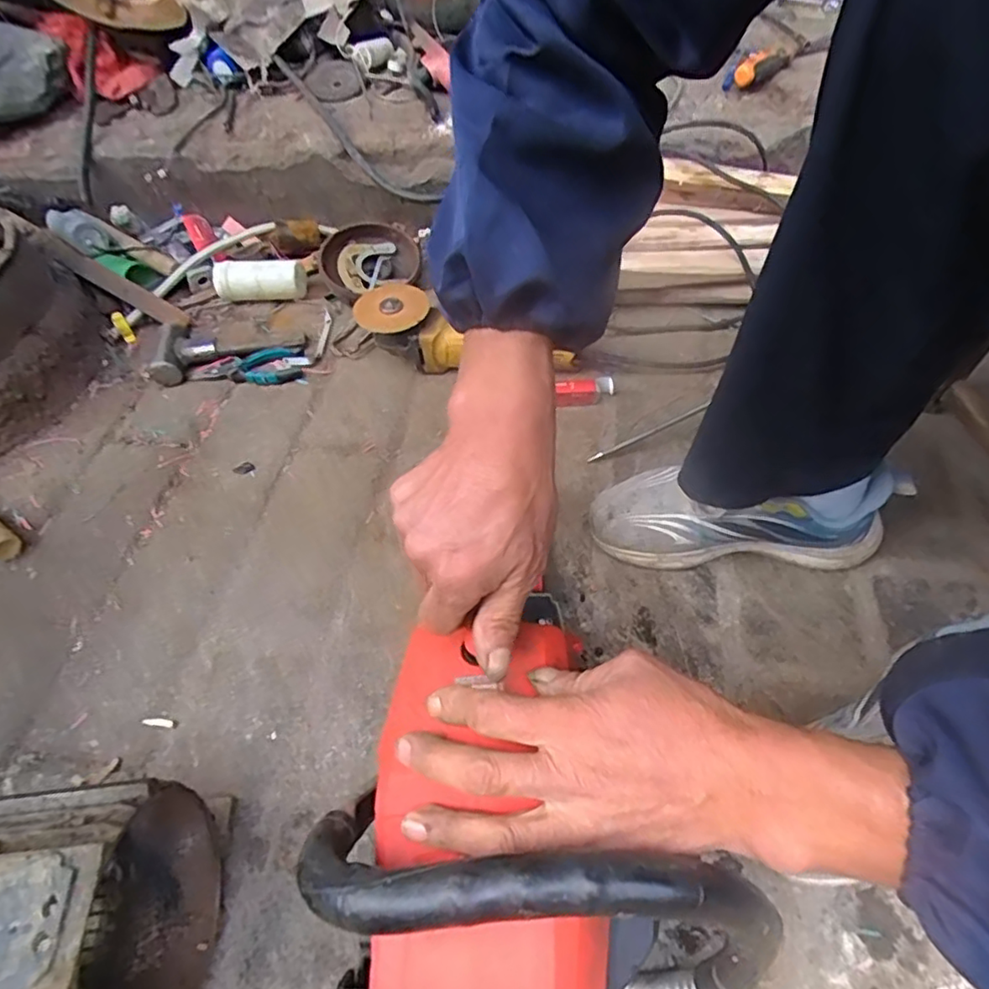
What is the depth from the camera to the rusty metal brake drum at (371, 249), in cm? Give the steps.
Edge pixels: (322, 274), (416, 242)
True span across the line of sight: about 14.6 cm
Apparent span = sqrt((416 - 322)^2 + (274 - 242)^2) = 99 px
Focal length: about 610 px
Depth = focal length * true span / apparent span = 610 * 14.6 / 99 = 90.0 cm
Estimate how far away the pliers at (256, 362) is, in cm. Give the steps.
Edge pixels: (188, 371), (309, 364)
True span across the line of sight: about 16.3 cm
Apparent span = sqrt((309 - 188)^2 + (371 - 364)^2) = 121 px
Depth = focal length * true span / apparent span = 610 * 16.3 / 121 = 82.2 cm
